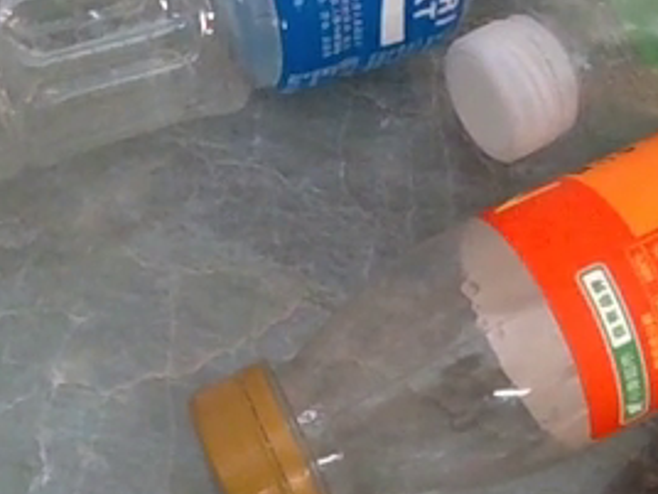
1. How far does the point at (173, 74) sit from the point at (232, 146)?
A: 3 in
B: 1 in
C: 4 in
D: 2 in
D
2. Is the point at (394, 382) in excess of 16 in from the lens?
A: Yes
B: No
B
3. The point at (232, 146) — depth?
A: 2 in
B: 5 in
C: 1 in
D: 10 in
D
4. Give the depth of the point at (205, 234) relative to the camera.
A: 10 in
B: 18 in
A
5. Find the distance between the point at (187, 276) and the camera.
A: 9 in
B: 26 in
C: 16 in
D: 43 in
A
6. Of the point at (639, 170) and the point at (25, 266), which is a longer way from the camera?
A: the point at (25, 266)
B: the point at (639, 170)
A
7. Is the point at (173, 74) more distant from the camera than 5 in?
A: Yes
B: No
A
8. What distance separates the point at (187, 276) from the point at (394, 382)? Roughly is fine.
3 in
